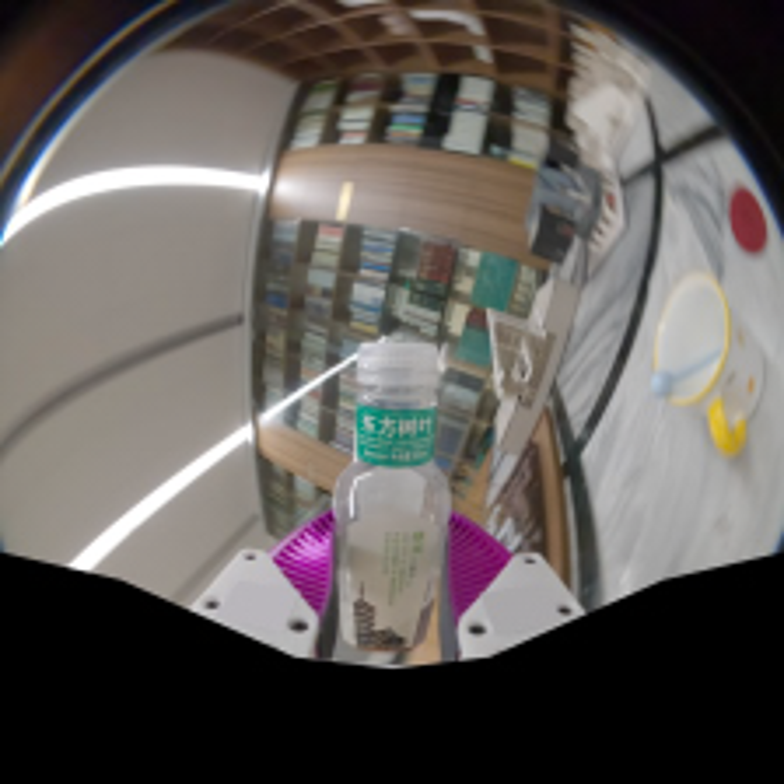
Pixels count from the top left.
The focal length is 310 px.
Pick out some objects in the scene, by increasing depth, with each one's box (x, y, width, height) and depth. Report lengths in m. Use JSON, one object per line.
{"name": "book", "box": [472, 252, 46, 60], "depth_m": 2.071}
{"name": "book", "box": [444, 301, 25, 35], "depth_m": 2.300}
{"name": "bookshelf", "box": [252, 220, 287, 316], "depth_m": 2.617}

